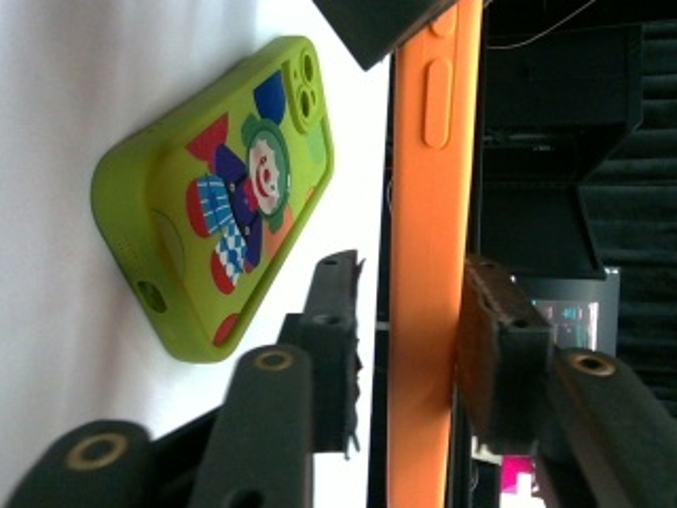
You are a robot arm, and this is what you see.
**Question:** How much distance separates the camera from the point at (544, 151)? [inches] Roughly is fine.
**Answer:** 72

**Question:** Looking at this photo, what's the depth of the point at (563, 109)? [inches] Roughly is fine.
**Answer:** 54

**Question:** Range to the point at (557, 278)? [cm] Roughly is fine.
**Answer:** 150

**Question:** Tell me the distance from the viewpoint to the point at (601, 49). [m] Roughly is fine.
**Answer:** 1.34

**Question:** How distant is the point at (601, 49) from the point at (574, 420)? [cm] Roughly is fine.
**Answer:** 162

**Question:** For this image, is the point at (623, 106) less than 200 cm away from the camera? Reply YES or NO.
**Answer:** YES

